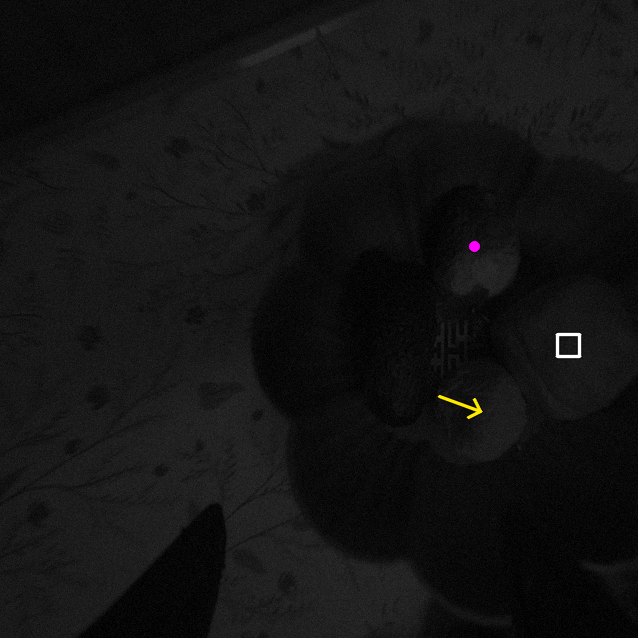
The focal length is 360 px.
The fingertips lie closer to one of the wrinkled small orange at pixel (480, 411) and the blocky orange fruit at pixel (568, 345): the wrinkled small orange.
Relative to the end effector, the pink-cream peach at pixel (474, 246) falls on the right.
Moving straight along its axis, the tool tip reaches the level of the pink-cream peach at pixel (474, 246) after 14.2 cm.
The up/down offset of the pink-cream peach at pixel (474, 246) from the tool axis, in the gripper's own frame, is 2.9 cm up.
